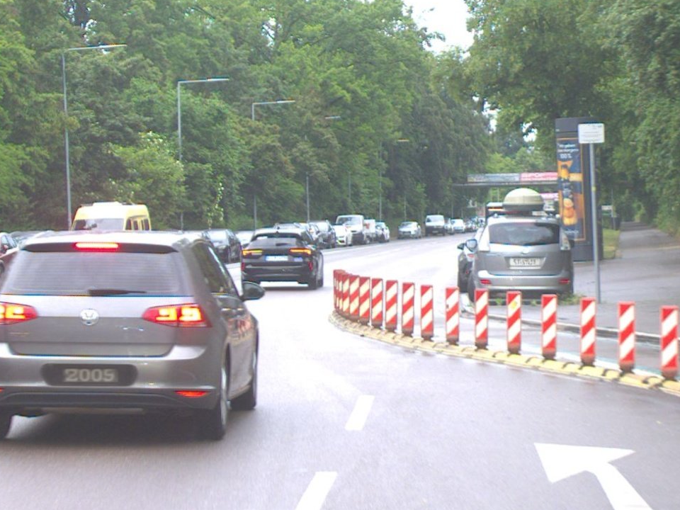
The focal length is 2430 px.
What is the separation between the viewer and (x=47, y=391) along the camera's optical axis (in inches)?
602

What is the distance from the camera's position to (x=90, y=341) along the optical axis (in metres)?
15.4

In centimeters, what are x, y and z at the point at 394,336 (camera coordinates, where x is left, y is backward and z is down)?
(-69, -3035, 101)

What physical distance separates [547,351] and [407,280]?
9.48ft

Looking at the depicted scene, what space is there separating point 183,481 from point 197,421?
945mm

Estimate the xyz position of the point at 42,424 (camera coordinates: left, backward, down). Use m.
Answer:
(1.90, -15.48, 1.07)

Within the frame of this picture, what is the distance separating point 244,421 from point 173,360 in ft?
10.4

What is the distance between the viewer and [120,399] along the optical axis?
50.1ft

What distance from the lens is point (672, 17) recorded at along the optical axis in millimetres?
35275

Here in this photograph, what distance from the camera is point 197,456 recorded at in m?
16.0

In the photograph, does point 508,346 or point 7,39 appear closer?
point 508,346

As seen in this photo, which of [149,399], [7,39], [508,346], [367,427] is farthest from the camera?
[7,39]

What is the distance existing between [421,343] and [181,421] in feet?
44.6

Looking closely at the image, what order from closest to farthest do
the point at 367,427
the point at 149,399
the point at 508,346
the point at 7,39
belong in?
the point at 149,399, the point at 367,427, the point at 508,346, the point at 7,39

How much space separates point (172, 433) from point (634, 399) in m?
6.45

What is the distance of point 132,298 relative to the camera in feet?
50.3

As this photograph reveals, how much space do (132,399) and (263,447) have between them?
1652 millimetres

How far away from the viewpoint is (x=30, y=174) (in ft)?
247

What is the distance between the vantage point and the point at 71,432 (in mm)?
15420

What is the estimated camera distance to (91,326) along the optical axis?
15.4 metres

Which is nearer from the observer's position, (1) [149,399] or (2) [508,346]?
(1) [149,399]

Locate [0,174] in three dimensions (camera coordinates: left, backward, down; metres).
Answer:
(10.21, -72.93, -2.40)
